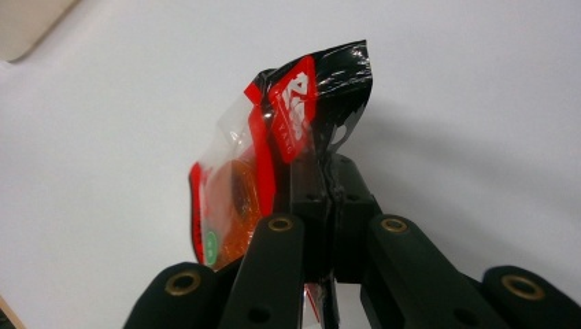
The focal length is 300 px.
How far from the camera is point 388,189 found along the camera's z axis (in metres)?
0.18

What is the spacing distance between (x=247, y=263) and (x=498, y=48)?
0.22 meters

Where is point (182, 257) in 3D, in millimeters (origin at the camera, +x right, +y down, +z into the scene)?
(-70, 60, 193)

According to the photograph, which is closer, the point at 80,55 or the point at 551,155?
the point at 551,155

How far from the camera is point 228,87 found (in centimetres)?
23.7

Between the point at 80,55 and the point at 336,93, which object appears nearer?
the point at 336,93

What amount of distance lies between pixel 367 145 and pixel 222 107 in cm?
11.4

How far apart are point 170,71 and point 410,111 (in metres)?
0.20

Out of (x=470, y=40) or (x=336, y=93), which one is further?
(x=470, y=40)

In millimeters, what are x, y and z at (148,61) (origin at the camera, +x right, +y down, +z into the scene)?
(-129, -94, 271)

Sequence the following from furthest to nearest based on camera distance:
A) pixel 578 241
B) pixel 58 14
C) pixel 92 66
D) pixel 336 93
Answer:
1. pixel 58 14
2. pixel 92 66
3. pixel 578 241
4. pixel 336 93

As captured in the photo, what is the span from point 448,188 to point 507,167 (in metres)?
0.03

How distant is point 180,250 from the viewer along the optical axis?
7.69 inches

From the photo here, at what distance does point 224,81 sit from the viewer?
0.24 meters

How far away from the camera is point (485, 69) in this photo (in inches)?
7.52

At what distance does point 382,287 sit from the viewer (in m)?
0.07

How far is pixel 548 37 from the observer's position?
7.44 inches

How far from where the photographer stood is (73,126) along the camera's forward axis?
0.26 m

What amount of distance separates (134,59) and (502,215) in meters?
0.31

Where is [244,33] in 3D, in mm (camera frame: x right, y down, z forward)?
(-39, -112, 254)

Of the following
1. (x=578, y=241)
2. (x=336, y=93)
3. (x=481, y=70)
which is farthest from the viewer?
(x=481, y=70)

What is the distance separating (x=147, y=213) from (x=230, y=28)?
169 millimetres

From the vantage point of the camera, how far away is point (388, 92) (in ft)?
0.66
